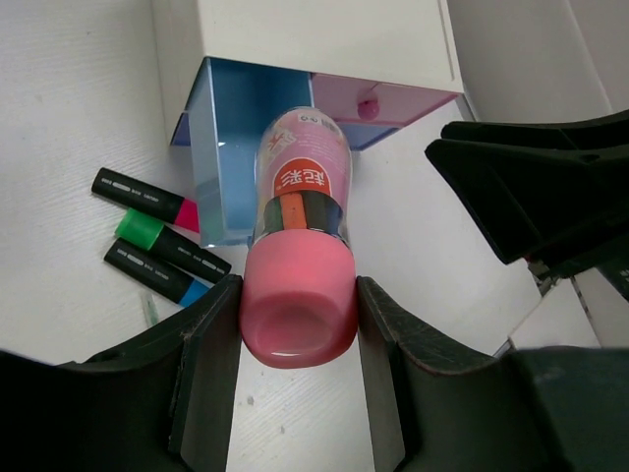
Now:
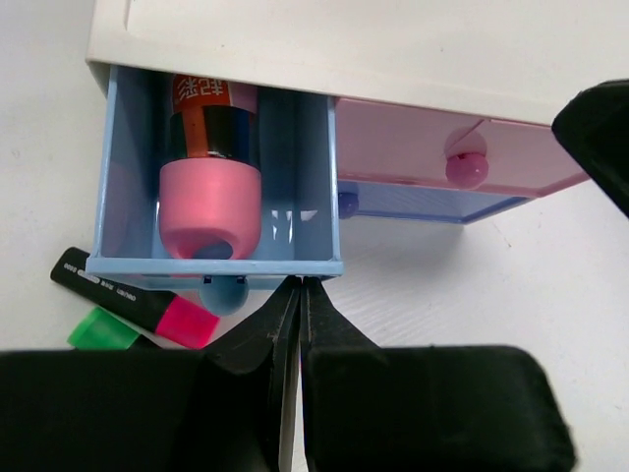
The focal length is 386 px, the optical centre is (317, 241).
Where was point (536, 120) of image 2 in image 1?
[401, 82]
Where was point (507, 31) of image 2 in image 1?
[387, 35]
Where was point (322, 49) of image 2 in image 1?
[305, 42]
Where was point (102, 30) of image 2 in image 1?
[205, 29]
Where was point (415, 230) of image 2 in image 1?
hidden
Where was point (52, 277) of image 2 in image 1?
[92, 189]
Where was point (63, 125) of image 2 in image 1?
[72, 74]
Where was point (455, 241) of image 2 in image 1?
[356, 163]
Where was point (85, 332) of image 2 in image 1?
[126, 227]
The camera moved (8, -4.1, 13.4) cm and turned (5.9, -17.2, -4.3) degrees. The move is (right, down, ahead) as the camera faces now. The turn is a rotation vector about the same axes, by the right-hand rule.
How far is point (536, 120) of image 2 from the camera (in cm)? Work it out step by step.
Match in image 1: (401, 82)
Lens distortion: small
With the camera's turn undone = (401, 82) rotated by (-5.9, 17.2, 4.3) degrees = (541, 122)
Shift in x = 541 - 536 = 5 px, too small to triangulate
Depth ~ 14.8 cm
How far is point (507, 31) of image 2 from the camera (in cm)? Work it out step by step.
Match in image 1: (387, 35)
Lens distortion: small
With the camera's turn undone = (387, 35) rotated by (-5.9, 17.2, 4.3) degrees = (526, 75)
Shift in y = 75 - 31 = 44 px
Pixels from centre = 75 - 241 = -166 px
Depth = (focal length * move down - pixels from centre * move ahead) / shift = (386 * (-4.1) - (-166) * 13.4) / 44 = (-1582.6 - (-2224.4)) / 44 = 641.8 / 44 = 14.6 cm
